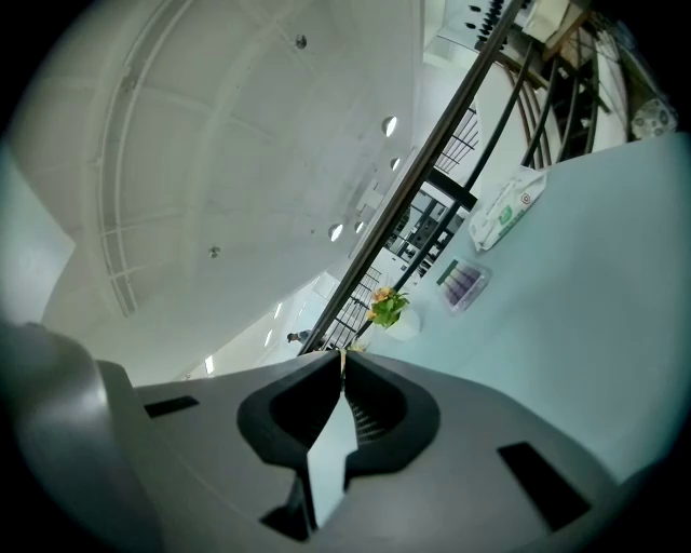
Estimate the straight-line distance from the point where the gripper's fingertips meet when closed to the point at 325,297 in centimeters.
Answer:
621.5

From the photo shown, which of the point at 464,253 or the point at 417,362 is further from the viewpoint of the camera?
the point at 464,253

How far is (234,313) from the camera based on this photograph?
2.891 m

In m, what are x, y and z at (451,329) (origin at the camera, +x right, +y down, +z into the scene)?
(0.193, 0.103, 0.260)

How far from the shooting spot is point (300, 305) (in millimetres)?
6280

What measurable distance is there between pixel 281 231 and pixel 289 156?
1.739m

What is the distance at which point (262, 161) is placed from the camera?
2.426 metres

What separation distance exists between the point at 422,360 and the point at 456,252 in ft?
1.042

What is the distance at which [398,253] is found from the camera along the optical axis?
702.2 centimetres

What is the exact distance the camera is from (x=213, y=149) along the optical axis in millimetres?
1609

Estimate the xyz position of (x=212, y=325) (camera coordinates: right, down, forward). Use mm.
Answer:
(-2441, 950, 2412)

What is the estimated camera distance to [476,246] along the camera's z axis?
0.972ft

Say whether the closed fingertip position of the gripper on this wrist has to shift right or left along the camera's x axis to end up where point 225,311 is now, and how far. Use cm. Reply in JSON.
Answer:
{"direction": "left", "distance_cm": 233.1}

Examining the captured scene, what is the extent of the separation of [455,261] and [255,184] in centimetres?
334.9

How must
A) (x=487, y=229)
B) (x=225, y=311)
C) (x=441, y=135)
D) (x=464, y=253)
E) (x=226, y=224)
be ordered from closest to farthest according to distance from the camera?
(x=487, y=229)
(x=464, y=253)
(x=441, y=135)
(x=226, y=224)
(x=225, y=311)

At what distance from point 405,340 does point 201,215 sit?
3051mm

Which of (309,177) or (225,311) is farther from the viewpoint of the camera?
(309,177)

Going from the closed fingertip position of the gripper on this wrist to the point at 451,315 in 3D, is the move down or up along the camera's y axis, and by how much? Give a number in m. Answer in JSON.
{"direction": "down", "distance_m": 0.030}

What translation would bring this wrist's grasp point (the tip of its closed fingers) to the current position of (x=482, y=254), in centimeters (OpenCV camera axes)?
(29.9, -9.4, 18.4)

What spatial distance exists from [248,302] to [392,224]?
3576 mm

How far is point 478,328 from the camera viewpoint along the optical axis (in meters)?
0.200

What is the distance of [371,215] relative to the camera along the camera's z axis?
21.383 ft

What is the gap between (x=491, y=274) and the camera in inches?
9.18

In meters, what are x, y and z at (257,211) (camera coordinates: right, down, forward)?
(-1.760, -1.241, 2.899)

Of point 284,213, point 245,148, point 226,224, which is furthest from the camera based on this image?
point 284,213

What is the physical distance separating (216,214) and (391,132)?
4216 millimetres

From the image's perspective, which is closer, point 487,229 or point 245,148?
point 487,229
